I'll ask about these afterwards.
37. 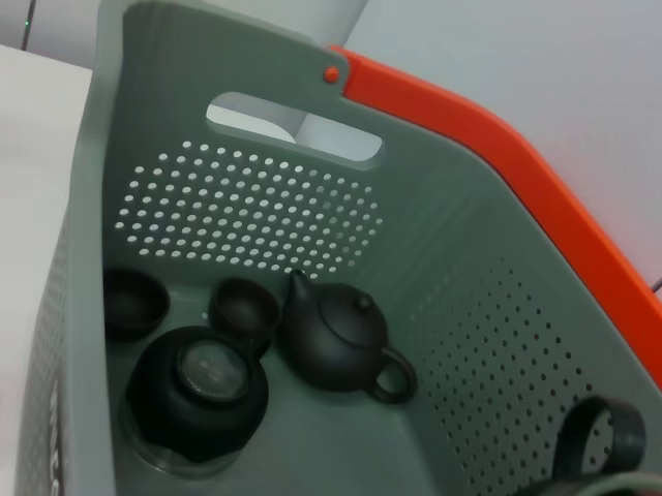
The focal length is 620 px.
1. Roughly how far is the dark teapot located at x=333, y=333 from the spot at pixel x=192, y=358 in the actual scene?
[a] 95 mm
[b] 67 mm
[a]
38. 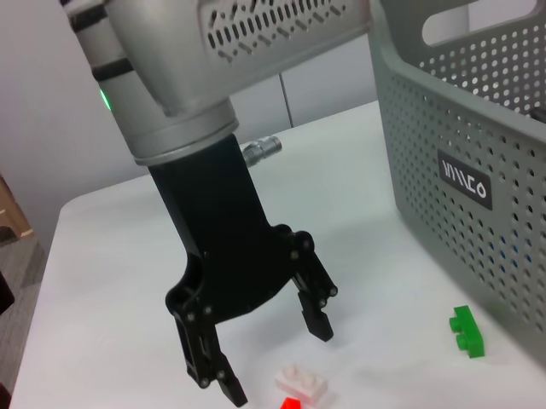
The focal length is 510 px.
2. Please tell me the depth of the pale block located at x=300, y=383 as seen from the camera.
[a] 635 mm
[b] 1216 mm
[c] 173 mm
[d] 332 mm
[d]
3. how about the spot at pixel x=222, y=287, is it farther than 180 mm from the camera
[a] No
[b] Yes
[b]
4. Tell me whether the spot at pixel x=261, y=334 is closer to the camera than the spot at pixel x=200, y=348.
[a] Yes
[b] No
[b]
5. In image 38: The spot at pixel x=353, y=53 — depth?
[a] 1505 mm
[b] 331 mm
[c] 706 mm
[c]
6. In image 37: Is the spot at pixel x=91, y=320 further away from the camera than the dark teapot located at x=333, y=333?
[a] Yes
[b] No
[b]
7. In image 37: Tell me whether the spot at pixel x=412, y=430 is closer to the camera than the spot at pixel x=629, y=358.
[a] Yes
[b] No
[b]
